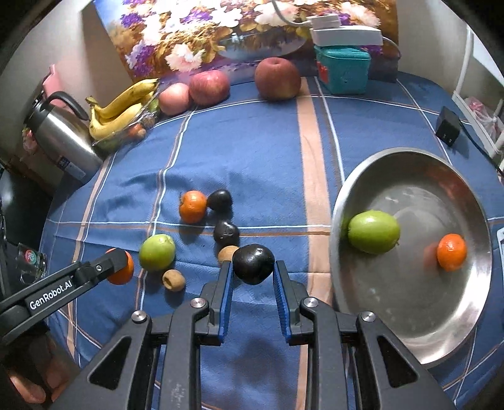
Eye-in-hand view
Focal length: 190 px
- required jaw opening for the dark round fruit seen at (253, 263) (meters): 0.03
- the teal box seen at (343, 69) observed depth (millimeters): 213
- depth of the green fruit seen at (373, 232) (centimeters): 14
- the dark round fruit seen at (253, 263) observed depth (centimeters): 12
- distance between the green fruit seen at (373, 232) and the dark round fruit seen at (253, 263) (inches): 4
